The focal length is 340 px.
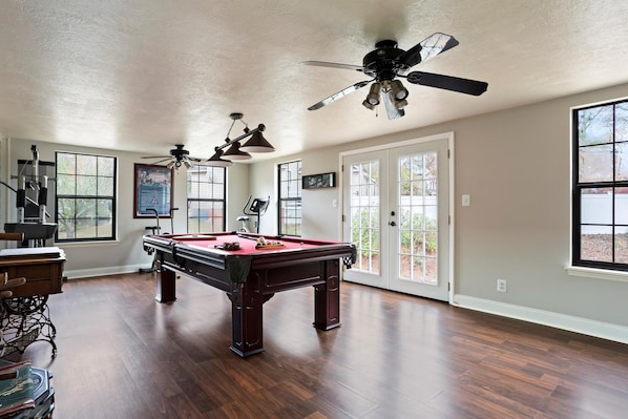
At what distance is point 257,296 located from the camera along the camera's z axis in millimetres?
2821

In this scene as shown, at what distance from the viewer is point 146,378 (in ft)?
7.80

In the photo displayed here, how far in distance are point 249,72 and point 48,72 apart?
1585 mm

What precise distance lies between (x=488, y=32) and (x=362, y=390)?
238 centimetres

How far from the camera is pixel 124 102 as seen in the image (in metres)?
3.46

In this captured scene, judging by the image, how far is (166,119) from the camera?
4100 mm

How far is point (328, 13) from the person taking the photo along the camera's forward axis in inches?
75.2

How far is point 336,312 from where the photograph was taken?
3.43 m

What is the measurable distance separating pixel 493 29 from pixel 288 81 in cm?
156

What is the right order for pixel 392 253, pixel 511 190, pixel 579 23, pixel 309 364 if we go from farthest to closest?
pixel 392 253 → pixel 511 190 → pixel 309 364 → pixel 579 23

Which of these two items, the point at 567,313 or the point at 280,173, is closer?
the point at 567,313

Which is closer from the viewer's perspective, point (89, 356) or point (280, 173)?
point (89, 356)

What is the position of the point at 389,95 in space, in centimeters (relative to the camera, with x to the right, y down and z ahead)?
(49, -74, 221)

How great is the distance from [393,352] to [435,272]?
1.89 m

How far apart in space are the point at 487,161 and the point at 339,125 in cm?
180

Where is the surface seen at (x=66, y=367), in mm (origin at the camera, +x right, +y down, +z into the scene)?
(-1814, 1156, 2544)

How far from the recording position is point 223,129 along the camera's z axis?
182 inches

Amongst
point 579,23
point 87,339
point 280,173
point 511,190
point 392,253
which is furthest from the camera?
point 280,173

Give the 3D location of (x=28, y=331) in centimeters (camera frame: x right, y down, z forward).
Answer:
(-269, 115, 327)

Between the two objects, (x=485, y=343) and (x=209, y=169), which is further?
(x=209, y=169)

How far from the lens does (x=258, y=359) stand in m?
2.68

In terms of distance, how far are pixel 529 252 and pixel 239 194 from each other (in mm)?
5903

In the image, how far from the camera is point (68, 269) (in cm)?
579
